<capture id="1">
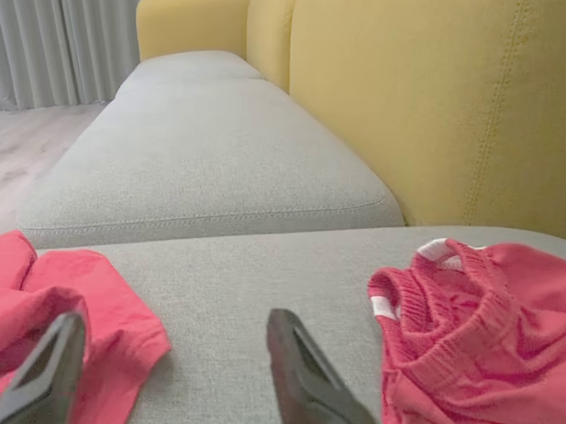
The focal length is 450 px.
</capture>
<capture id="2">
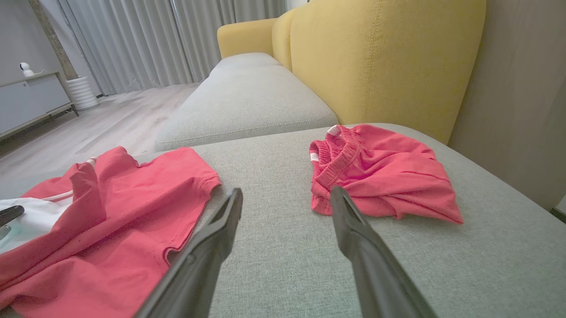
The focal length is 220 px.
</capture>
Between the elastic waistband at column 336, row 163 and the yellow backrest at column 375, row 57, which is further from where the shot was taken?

the yellow backrest

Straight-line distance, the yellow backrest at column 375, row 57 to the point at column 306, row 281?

20.2 in

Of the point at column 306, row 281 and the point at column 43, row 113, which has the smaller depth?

the point at column 306, row 281

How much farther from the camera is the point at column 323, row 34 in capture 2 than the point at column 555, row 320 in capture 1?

18.5 in

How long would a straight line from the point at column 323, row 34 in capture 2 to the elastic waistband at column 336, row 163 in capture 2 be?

26.9 in

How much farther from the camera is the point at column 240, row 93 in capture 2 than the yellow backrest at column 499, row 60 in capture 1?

10.0 in

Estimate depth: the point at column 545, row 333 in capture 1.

9.5 in

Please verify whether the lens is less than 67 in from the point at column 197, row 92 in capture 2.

yes

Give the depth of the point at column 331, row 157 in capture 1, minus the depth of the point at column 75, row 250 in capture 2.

20.8 in

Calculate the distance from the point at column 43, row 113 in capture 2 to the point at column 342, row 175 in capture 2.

117.1 in

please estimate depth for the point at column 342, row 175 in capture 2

9.3 in

